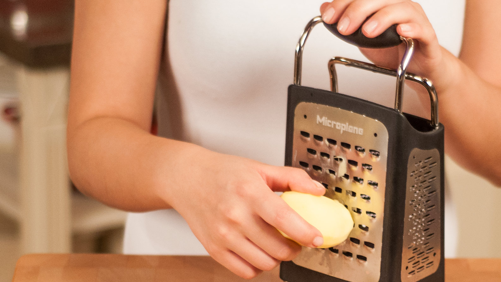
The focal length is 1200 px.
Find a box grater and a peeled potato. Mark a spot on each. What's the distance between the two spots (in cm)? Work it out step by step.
Box grater: pixel (371, 190), depth ≈ 106.9 cm
Peeled potato: pixel (321, 216), depth ≈ 104.7 cm
Difference in the image plane ≈ 4.9 cm
Depth difference = 106.9 - 104.7 = 2.2 cm
Total distance = sqrt(difference in the image plane^2 + depth difference^2) = sqrt(4.9^2 + 2.2^2) = 5.4 cm
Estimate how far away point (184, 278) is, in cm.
122.4
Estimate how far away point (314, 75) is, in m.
1.30
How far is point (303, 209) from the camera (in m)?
1.05
